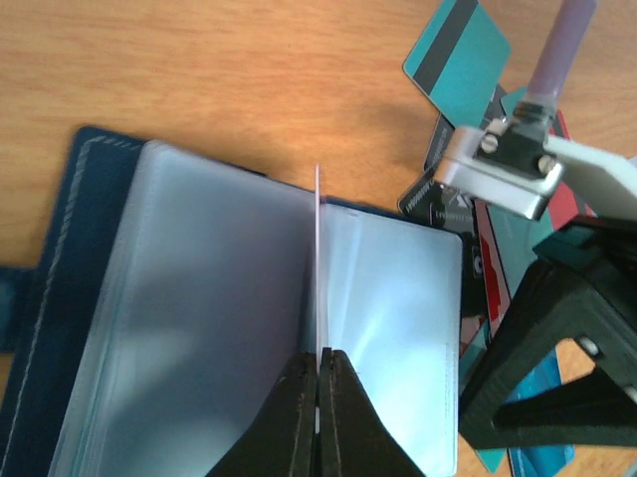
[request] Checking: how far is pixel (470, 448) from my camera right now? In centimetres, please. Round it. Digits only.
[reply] 18
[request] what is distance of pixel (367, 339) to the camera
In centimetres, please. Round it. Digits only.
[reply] 14
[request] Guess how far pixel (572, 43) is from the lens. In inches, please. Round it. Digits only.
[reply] 5
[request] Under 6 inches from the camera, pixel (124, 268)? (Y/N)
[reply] Y.
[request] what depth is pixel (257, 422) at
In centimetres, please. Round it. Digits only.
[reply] 6
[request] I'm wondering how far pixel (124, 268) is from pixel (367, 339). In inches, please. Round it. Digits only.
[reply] 3
